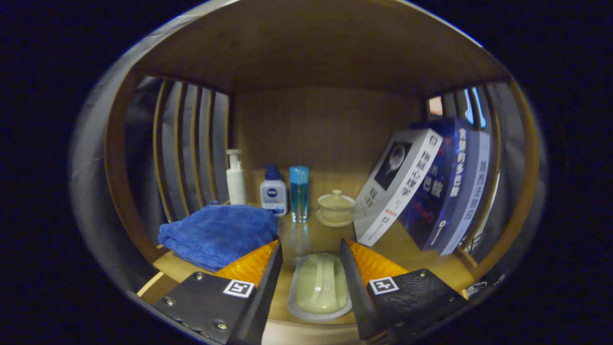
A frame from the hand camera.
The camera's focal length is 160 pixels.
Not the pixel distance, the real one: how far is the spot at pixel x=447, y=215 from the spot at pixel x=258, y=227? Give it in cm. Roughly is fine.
31 cm.
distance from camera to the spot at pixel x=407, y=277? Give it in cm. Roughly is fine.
6 cm.
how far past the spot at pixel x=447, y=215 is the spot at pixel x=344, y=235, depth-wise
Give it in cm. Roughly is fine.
12 cm.
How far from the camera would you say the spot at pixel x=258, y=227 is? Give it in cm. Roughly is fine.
23 cm.
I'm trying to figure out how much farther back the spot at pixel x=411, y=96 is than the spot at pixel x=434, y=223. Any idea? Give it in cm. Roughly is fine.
13 cm.
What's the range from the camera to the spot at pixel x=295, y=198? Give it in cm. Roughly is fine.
34 cm.
